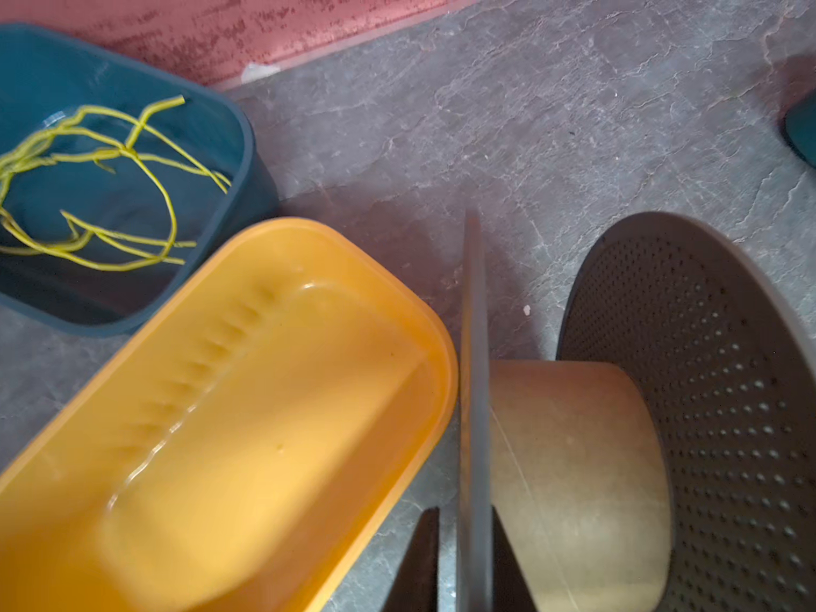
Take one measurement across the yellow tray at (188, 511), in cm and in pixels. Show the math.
True span ≈ 16.5 cm
Opposite edges: (94, 377), (331, 593)
Span in pixels = sqrt((331 - 94)^2 + (593 - 377)^2) = 321 px
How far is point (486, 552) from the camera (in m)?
0.063
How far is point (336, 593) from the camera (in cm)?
22.7
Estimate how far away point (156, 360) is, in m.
0.214
